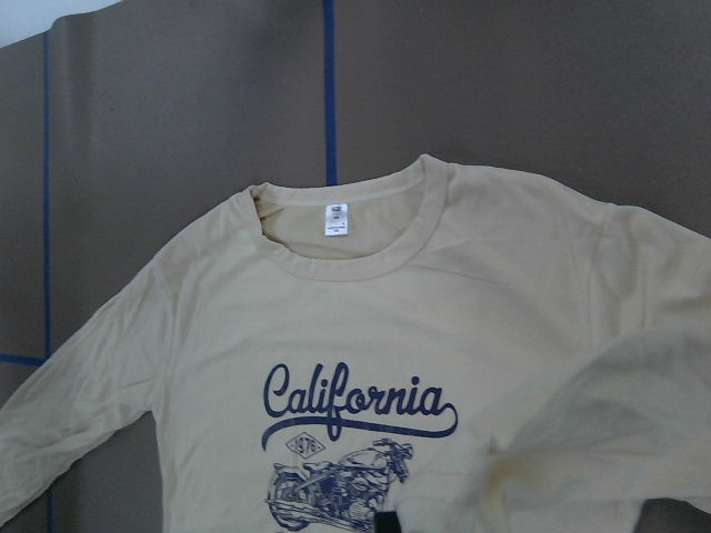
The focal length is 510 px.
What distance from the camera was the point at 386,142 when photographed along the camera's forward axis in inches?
16.12

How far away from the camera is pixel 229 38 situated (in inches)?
19.20

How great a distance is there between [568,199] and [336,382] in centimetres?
22.5

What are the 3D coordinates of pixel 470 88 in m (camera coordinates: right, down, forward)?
(0.084, -0.130, 0.378)

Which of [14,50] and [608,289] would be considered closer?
[608,289]

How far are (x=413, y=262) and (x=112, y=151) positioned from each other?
37.6 centimetres

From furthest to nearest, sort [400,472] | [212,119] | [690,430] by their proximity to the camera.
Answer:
[212,119], [400,472], [690,430]

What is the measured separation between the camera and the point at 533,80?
35.7 cm

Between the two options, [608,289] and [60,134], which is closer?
[608,289]

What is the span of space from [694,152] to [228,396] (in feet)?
1.35

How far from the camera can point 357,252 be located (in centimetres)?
41.6

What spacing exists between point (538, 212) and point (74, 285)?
0.51 m

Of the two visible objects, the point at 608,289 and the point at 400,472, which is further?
the point at 400,472

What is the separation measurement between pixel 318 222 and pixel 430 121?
12.3cm

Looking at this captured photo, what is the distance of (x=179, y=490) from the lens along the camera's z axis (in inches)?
19.84

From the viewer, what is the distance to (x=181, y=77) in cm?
51.7

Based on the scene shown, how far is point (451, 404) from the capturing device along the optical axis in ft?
1.22

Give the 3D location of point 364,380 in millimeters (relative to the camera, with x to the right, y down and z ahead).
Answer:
(6, 92, 407)

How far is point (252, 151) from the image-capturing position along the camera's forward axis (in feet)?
1.55

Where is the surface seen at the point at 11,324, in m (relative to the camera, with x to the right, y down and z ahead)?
(-0.436, 0.076, 0.647)

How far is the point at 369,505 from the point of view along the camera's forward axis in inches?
16.07

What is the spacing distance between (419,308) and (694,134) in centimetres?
20.9

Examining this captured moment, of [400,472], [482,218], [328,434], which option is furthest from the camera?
[328,434]
